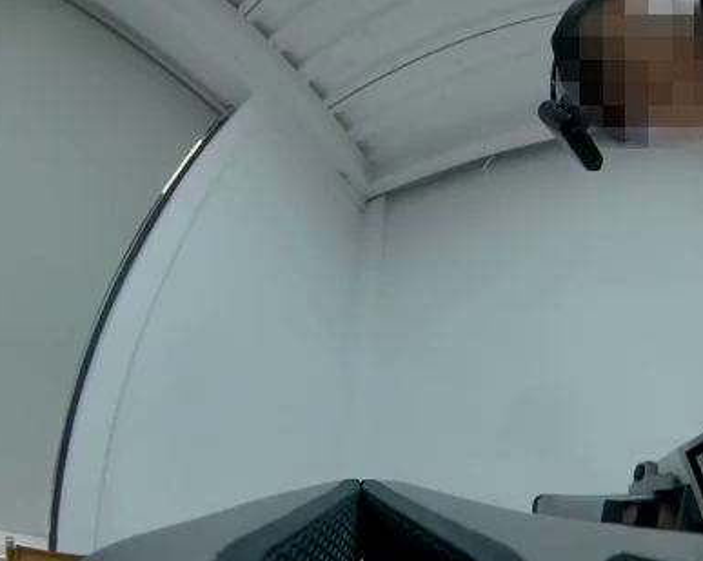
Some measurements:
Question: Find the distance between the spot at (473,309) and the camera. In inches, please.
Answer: Around 46.4 in

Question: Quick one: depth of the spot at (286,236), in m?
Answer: Around 1.283 m

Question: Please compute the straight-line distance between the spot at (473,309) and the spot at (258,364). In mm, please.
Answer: Around 950 mm

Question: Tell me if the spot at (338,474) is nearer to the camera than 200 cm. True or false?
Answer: True

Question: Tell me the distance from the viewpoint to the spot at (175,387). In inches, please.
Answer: Around 28.4 in

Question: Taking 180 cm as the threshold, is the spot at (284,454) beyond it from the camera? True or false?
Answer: False

